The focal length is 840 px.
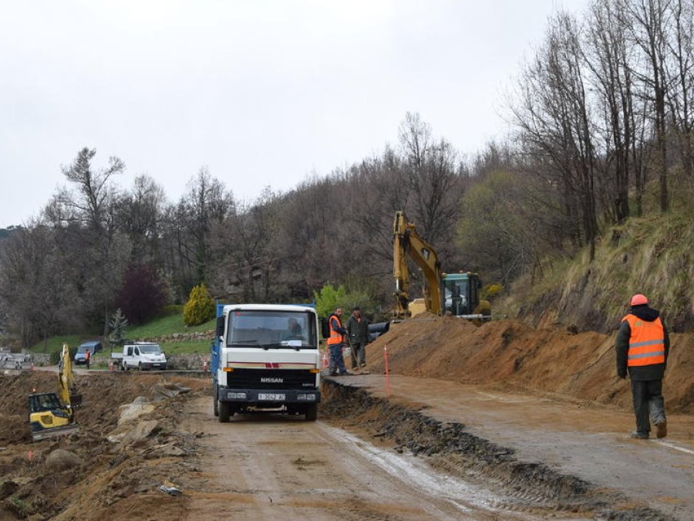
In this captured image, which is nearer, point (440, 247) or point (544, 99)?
point (544, 99)

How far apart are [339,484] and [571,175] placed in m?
18.1

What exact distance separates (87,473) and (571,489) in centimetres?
901

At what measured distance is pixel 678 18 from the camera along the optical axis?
21544 millimetres

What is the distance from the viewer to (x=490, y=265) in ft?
182

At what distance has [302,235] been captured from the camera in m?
75.3

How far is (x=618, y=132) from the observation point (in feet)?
79.8

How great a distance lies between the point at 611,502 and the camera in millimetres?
8136

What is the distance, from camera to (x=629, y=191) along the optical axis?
83.1ft

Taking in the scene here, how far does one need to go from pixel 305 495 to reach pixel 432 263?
1035 inches

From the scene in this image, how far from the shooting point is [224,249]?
7261 cm

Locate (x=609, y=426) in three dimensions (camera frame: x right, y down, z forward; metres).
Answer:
(4.24, 2.68, 13.43)

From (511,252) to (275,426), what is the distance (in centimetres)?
3770

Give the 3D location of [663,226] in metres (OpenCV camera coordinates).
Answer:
(7.43, -0.80, 19.47)

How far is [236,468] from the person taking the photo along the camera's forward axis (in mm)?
11578

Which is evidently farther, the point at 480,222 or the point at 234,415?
the point at 480,222

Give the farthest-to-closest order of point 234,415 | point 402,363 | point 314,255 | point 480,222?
point 314,255
point 480,222
point 402,363
point 234,415

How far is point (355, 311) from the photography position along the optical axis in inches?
1094

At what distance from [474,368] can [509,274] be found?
23902mm

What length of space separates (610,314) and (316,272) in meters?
47.9

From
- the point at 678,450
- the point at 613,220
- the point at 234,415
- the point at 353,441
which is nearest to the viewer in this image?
the point at 678,450

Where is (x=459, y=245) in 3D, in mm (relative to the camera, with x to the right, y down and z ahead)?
(7502, -972, 55554)

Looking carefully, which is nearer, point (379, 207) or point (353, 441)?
point (353, 441)
